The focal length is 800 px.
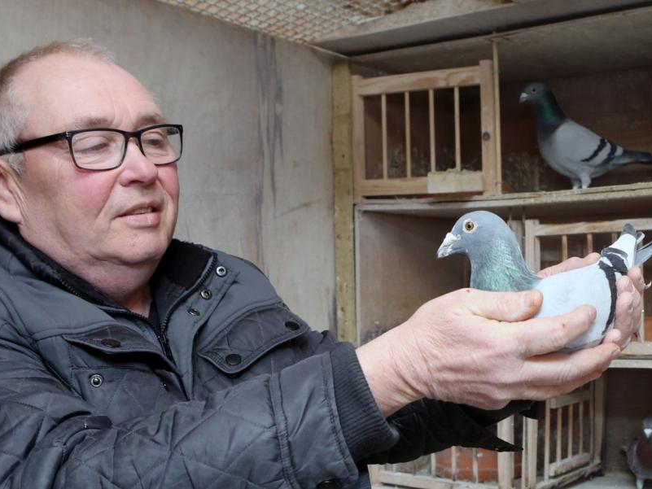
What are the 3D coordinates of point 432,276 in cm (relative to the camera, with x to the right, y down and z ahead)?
(35, 10, 259)

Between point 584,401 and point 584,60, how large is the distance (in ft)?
3.29

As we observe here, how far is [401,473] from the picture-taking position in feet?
7.35

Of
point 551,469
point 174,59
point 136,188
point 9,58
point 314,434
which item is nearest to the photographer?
point 314,434

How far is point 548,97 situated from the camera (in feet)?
7.47

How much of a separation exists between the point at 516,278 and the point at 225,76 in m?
1.14

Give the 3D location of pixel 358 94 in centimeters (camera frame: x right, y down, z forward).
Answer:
(9, -42, 223)

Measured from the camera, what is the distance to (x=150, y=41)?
67.6 inches

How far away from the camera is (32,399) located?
83 centimetres

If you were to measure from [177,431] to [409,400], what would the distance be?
0.78ft

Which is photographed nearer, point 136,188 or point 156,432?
point 156,432

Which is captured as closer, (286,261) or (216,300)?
(216,300)

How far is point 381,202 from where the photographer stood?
2212 millimetres

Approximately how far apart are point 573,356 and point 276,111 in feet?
4.43

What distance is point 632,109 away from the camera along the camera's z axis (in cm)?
246

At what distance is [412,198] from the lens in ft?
7.18

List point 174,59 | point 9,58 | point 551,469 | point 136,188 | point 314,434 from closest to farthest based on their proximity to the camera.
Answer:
point 314,434, point 136,188, point 9,58, point 174,59, point 551,469

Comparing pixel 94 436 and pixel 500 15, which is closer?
pixel 94 436

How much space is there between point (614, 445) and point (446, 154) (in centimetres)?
107

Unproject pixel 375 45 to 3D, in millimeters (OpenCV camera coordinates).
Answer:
(135, -542, 2174)

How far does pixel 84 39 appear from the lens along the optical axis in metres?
1.21

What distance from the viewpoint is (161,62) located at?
1.74 metres

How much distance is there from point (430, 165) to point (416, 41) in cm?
51
